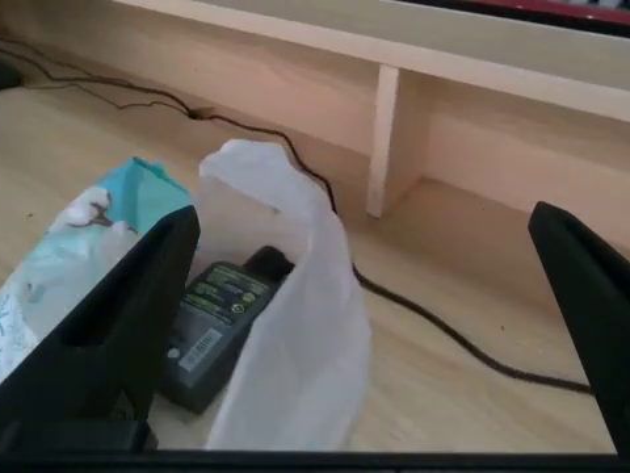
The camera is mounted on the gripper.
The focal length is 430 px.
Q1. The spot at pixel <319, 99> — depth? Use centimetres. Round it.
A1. Around 55 cm.

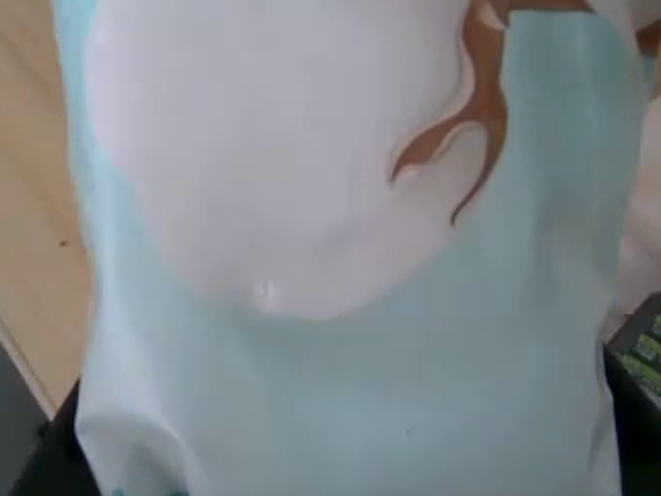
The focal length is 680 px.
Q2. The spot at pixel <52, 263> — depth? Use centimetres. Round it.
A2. Around 36 cm.

